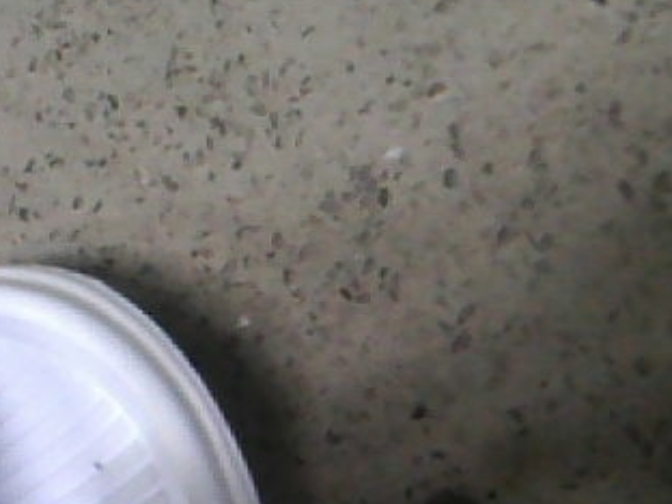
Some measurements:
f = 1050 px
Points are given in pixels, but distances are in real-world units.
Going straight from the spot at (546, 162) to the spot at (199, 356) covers 63 millimeters.
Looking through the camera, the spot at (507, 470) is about 151 millimeters away.
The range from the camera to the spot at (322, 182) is 174 millimeters.
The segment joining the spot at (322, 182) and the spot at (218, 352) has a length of 33 millimeters.
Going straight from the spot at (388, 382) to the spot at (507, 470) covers 22 millimeters.
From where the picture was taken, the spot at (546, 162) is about 161 millimeters away.
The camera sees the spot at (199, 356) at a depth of 174 millimeters.
